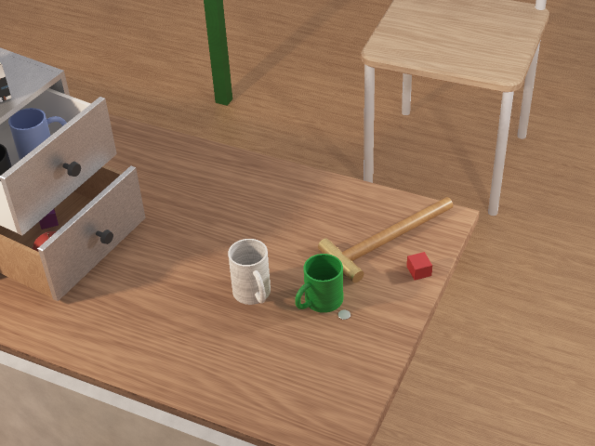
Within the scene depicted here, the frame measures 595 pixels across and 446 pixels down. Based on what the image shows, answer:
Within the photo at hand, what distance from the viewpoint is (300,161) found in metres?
3.080

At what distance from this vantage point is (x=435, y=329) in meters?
2.557

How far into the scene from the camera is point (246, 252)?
5.965ft

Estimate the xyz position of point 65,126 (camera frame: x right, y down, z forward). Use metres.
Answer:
(-0.408, -0.169, 1.750)

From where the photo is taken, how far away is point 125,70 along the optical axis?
11.445ft

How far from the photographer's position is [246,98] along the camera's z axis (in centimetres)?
333.3

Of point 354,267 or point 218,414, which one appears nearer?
point 218,414

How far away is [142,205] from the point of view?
6.419 feet

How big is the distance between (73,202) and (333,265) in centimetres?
57.9

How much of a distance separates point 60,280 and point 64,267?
0.025 metres

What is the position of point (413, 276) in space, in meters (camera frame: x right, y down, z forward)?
(0.215, 0.099, 1.844)

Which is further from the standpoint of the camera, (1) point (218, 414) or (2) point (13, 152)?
(2) point (13, 152)

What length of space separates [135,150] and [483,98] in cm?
150.3

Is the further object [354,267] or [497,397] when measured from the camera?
[497,397]

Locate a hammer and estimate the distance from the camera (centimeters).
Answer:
[381, 238], 189.7 centimeters

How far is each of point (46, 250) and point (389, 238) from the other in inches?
25.05

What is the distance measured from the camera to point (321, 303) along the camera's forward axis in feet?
5.832

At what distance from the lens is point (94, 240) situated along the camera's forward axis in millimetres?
1855
